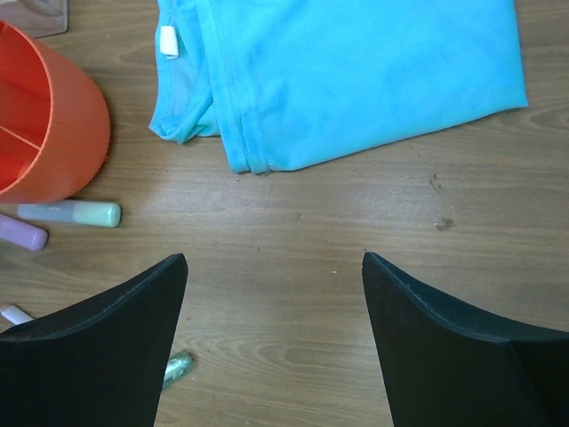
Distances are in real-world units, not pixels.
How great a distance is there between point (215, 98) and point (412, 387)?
0.927ft

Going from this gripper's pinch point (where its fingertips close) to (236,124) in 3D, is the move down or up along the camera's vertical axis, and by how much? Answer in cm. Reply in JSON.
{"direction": "up", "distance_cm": 9.9}

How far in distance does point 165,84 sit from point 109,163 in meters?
0.099

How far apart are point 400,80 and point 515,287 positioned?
193 millimetres

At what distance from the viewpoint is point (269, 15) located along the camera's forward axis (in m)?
0.305

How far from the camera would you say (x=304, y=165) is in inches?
12.21

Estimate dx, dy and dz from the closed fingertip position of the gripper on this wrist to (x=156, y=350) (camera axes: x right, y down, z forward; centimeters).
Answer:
(-3.7, 2.4, -3.6)

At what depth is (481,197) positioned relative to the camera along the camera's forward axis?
289 mm

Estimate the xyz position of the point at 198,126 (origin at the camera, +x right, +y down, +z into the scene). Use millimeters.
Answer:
(-83, -83, 327)

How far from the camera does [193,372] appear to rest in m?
0.331

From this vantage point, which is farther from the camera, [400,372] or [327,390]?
[327,390]

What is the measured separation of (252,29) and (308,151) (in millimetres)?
120

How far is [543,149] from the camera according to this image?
11.09 inches

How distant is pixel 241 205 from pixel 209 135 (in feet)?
0.245

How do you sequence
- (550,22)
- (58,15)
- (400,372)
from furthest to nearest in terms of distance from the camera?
1. (58,15)
2. (550,22)
3. (400,372)

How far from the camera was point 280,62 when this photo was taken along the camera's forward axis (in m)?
0.309

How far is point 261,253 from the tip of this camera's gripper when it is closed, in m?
0.176

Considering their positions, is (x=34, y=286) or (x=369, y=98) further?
(x=34, y=286)

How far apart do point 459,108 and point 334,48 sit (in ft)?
0.376

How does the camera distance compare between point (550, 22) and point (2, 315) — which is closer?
point (550, 22)

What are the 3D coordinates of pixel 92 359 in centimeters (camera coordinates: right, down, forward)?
(-4.3, 3.2, 7.7)

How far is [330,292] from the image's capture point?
0.310 metres

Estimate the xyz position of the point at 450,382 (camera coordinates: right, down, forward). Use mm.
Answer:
(33, 34, 70)

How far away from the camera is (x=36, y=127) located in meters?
0.341

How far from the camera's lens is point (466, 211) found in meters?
0.291

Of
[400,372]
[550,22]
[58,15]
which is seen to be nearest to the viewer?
[400,372]

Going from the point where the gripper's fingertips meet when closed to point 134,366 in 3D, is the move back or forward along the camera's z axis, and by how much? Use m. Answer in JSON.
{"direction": "back", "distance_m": 0.051}
